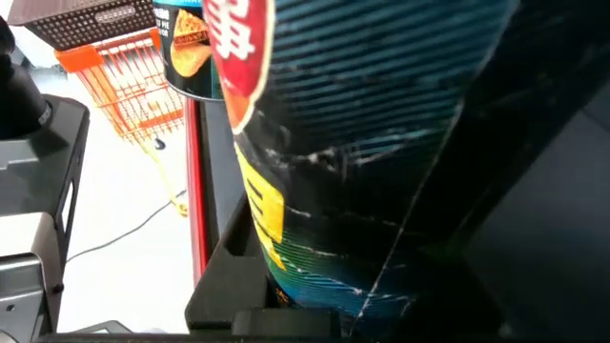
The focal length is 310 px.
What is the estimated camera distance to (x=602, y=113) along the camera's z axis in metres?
0.205

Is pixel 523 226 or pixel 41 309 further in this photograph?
pixel 41 309

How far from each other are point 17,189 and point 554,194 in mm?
508

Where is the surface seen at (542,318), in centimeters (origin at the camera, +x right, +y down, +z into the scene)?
(12.9, 8.0, 16.5)

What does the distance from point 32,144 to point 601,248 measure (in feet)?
1.808

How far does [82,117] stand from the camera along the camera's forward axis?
0.441m

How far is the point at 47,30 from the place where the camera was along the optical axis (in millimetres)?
569

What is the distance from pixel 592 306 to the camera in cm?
16.7

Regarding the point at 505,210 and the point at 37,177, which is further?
the point at 37,177

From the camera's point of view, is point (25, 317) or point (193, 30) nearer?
point (193, 30)

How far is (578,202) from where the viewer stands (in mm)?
196

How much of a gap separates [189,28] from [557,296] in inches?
9.66

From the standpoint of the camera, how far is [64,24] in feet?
1.877

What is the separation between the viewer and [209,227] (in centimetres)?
20.5

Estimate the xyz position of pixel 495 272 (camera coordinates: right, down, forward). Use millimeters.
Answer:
(113, 60, 181)

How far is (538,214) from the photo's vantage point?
19.7 centimetres

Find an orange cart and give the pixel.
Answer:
(124,81)

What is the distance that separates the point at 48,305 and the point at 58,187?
132mm
